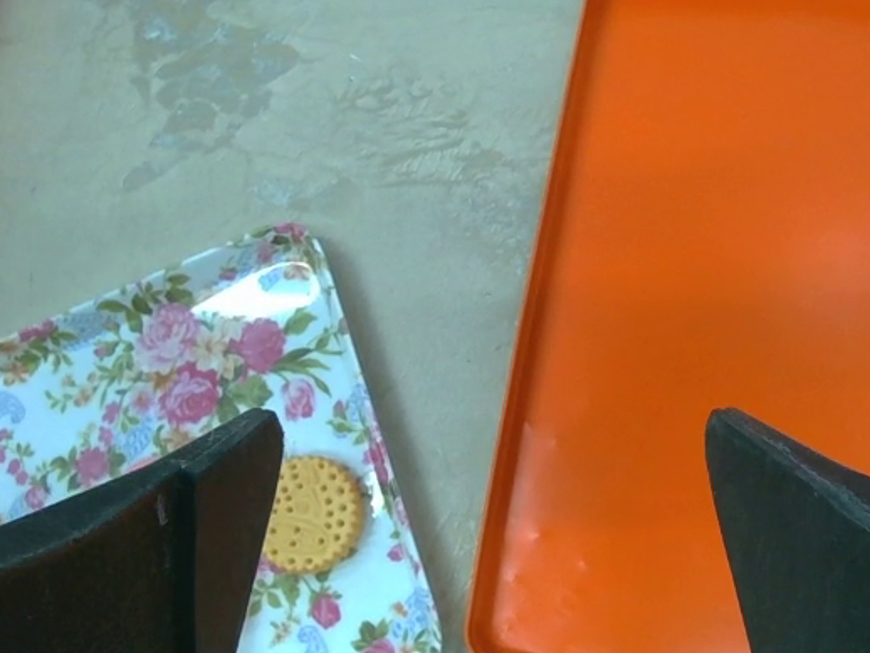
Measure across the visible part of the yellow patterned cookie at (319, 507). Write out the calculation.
True size ≈ 4.5 cm
Edge pixels: (304, 572), (330, 461)
Apparent size = sqrt((330 - 304)^2 + (572 - 461)^2) = 114 px
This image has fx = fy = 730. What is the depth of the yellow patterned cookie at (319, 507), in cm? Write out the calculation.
Distance = focal length * true size / apparent size = 730 * 4.5 / 114 = 28.8 cm
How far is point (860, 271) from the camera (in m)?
0.299
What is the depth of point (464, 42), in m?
0.363
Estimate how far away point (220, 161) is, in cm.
36.9
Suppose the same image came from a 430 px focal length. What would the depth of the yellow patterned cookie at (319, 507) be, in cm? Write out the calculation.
Distance = focal length * true size / apparent size = 430 * 4.5 / 114 = 17.0 cm
